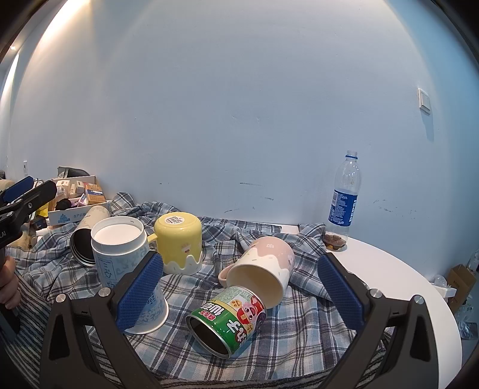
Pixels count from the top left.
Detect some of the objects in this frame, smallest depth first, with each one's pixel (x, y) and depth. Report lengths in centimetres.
- white blue cup: [119, 244], 13.8 cm
- green tin can: [222, 324], 14.5 cm
- pink mug: [265, 269], 21.1 cm
- yellow mug: [177, 235], 26.7 cm
- cardboard box: [82, 201], 36.2 cm
- plastic water bottle: [348, 179], 36.3 cm
- cardboard box: [94, 194], 38.9 cm

